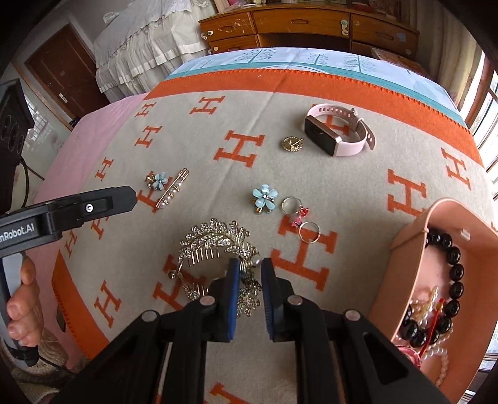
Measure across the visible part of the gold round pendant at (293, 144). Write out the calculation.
Physical size ≈ 2.1 cm
Edge pixels: (281, 144), (303, 144)
Size in pixels = 303 - 281 = 22 px
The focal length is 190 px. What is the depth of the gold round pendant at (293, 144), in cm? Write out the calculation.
Distance from the camera = focal length × physical size / size in pixels = 190 × 2.1 / 22 = 18.1 cm
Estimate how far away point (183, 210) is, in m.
0.176
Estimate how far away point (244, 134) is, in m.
0.195
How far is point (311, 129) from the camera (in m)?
0.160
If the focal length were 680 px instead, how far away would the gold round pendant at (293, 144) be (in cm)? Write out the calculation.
Distance from the camera = focal length × physical size / size in pixels = 680 × 2.1 / 22 = 64.9 cm
